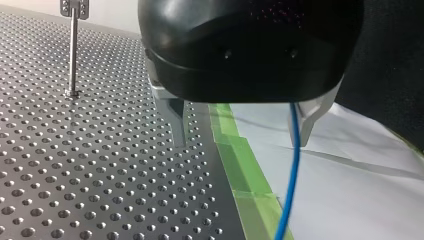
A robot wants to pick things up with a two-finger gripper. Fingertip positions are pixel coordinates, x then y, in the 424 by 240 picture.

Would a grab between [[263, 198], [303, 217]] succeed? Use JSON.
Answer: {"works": true}

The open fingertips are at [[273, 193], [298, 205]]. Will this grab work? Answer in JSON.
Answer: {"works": true}

